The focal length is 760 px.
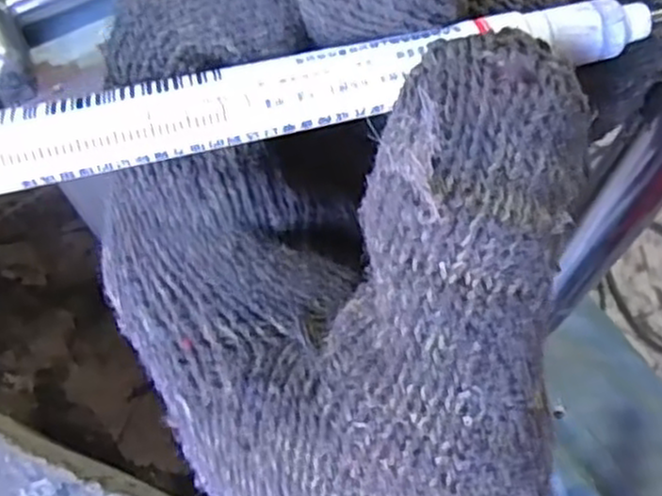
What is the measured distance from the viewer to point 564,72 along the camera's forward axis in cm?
10.6

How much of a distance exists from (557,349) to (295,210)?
34.7 cm

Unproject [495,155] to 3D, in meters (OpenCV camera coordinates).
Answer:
(0.022, -0.013, 0.104)

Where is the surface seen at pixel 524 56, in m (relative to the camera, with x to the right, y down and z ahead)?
(0.026, -0.026, 0.104)

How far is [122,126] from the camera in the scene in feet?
0.352

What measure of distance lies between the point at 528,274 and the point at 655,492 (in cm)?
33.8

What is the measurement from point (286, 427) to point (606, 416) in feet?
1.110

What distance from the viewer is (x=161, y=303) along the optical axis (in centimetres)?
12.0

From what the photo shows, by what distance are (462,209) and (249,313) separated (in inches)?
1.54

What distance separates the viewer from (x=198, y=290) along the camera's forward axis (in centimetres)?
11.9

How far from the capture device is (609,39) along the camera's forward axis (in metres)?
0.117

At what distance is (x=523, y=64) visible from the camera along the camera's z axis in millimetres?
104

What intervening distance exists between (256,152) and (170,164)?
1.4 cm

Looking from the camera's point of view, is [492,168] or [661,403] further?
[661,403]

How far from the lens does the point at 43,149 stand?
0.105 m

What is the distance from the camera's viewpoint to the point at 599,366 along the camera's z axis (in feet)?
1.434

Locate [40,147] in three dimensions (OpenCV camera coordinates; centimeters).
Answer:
(-4.1, -1.4, 10.5)

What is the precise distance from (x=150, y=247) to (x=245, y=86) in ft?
0.099

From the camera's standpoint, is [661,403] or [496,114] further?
[661,403]

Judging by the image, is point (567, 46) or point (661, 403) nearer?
point (567, 46)

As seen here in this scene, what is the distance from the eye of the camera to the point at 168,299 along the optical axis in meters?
0.119
